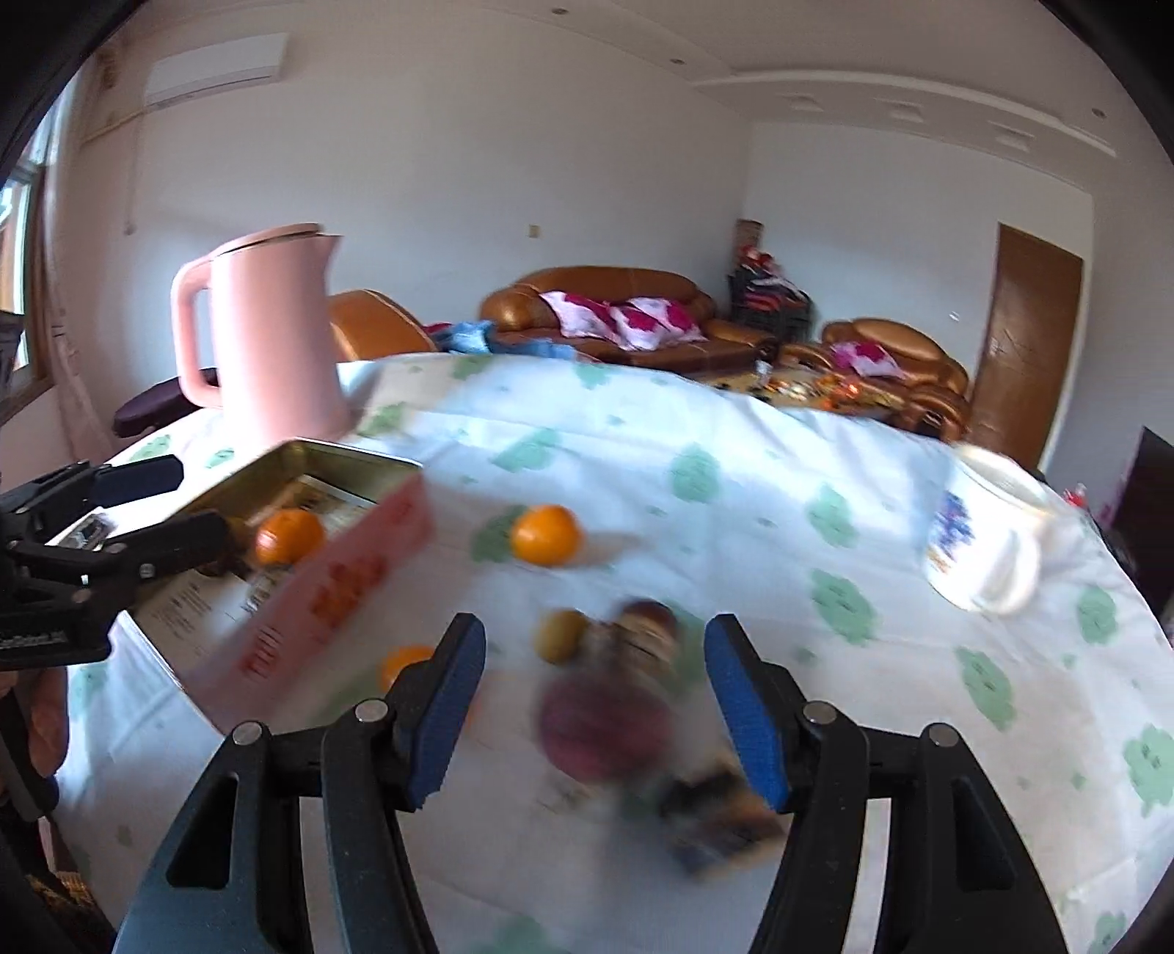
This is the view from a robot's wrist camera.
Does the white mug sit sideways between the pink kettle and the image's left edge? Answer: No.
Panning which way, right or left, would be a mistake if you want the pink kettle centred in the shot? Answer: Right.
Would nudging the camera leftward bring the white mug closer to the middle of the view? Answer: No.
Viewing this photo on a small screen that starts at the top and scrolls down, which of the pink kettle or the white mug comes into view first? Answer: The pink kettle.
